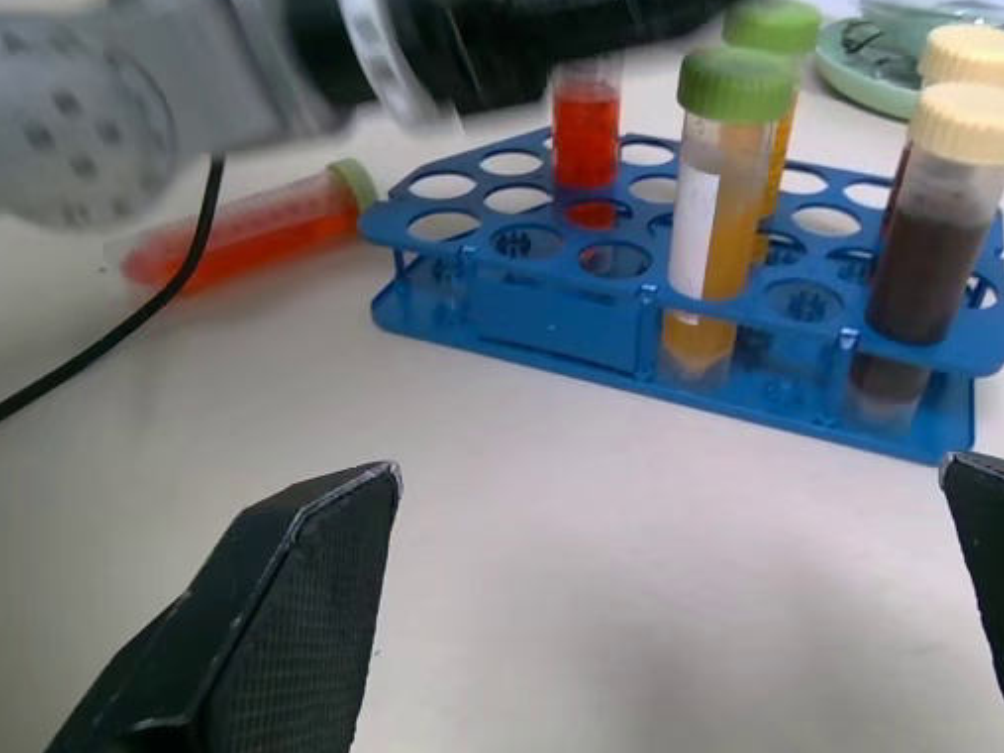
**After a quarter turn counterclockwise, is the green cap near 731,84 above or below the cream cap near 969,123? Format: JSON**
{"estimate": "below"}

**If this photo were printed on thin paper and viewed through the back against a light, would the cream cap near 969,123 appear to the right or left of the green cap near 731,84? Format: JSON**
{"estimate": "left"}

